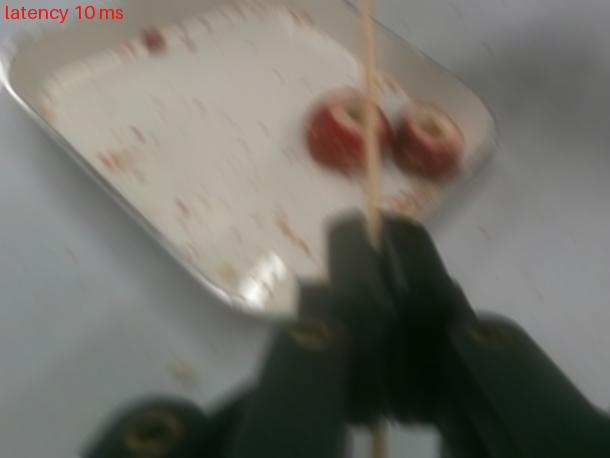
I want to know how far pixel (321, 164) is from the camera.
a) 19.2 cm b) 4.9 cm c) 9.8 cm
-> a
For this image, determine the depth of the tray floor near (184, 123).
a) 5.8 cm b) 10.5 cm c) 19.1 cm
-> c
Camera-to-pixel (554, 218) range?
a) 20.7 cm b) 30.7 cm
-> a
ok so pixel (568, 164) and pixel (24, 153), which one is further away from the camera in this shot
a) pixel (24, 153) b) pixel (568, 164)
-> b
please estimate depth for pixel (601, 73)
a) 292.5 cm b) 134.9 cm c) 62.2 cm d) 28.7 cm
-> d
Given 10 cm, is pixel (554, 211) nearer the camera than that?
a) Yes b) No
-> b
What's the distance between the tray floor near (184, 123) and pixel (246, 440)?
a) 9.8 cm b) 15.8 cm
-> b
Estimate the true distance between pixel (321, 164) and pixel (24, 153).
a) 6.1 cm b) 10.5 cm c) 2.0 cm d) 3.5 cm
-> b
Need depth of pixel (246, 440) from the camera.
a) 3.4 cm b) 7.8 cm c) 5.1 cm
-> c
